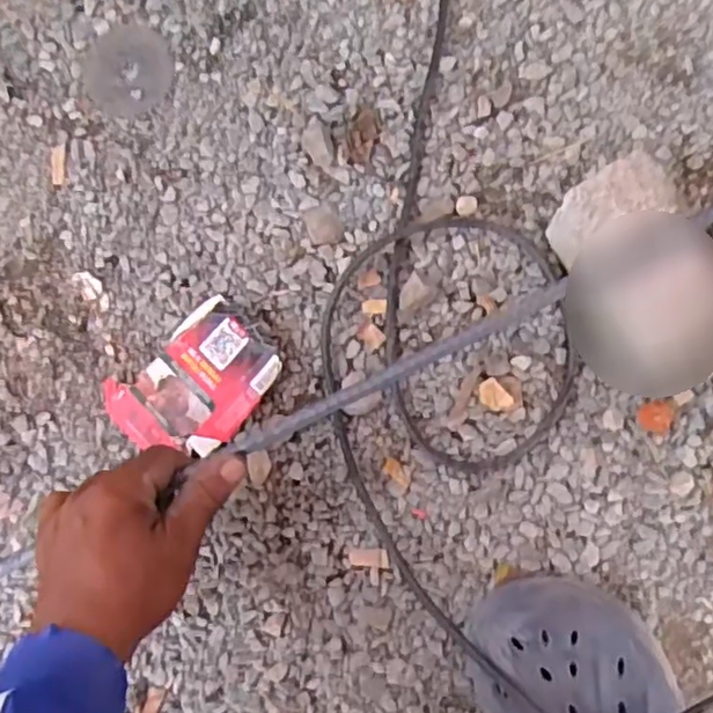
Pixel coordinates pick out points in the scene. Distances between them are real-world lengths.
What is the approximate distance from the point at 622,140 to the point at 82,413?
0.410m

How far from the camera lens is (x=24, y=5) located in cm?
54.1

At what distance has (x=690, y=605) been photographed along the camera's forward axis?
0.461 meters

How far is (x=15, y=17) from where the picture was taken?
543mm

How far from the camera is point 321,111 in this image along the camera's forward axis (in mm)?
506

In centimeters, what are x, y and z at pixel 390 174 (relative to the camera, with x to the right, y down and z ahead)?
(2.3, -12.3, 49.7)

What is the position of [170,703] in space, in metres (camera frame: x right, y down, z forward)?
(-0.121, 0.225, 0.477)

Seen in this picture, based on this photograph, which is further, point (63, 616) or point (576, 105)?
point (576, 105)

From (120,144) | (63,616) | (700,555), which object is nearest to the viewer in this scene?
(63,616)

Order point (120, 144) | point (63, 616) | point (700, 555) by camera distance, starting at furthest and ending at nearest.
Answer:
1. point (120, 144)
2. point (700, 555)
3. point (63, 616)

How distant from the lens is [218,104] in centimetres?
52.0

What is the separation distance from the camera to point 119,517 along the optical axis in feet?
1.222

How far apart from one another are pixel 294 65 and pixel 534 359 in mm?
262

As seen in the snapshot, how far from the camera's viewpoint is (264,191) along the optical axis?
1.664 ft

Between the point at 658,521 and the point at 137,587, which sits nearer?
the point at 137,587

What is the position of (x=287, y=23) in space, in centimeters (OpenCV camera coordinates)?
(-4.8, -23.4, 51.7)

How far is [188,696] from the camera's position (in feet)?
1.567

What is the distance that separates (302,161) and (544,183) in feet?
0.541

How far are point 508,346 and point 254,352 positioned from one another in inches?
6.56

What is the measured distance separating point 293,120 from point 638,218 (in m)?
0.241

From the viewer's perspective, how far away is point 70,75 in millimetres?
531

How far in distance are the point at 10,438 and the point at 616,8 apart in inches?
20.01
